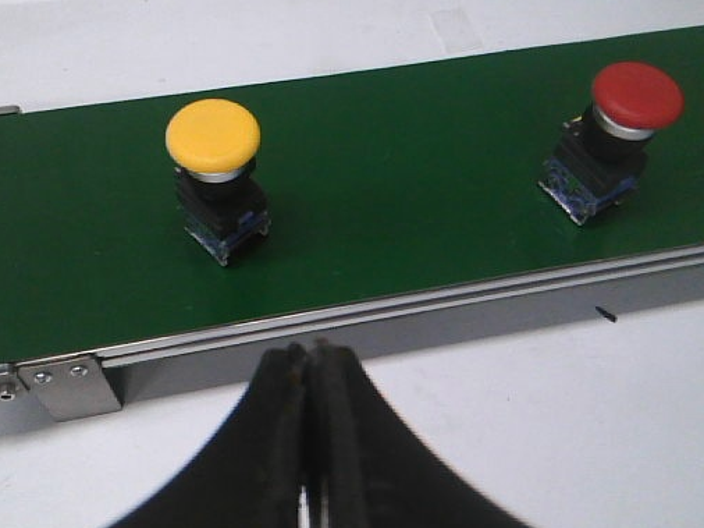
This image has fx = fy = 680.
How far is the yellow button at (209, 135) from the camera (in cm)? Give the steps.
Actual size ≈ 3.7 cm
Opposite edges: (166, 135), (259, 135)
Apparent size = 259 - 166 = 93 px
Distance = focal length · actual size / apparent size = 680 · 3.7 / 93 = 27.1 cm
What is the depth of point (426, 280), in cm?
32.6
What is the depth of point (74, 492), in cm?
33.7
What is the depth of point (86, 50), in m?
0.51
